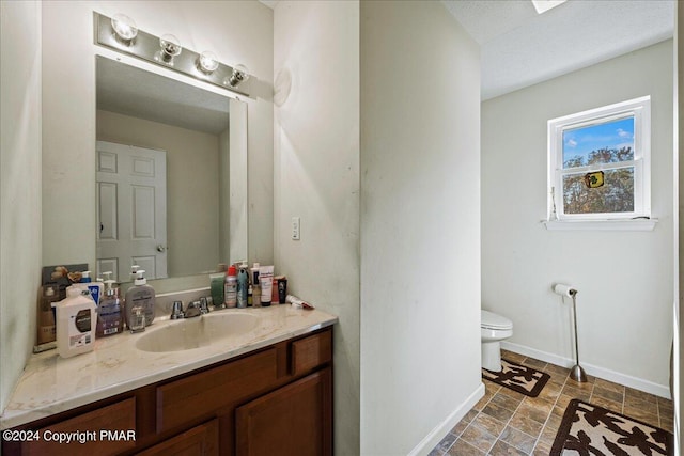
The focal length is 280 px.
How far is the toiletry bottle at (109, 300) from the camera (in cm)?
104.8
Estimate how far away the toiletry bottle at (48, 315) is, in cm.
94.3
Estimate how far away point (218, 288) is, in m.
1.387
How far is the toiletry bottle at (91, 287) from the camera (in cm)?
103.1
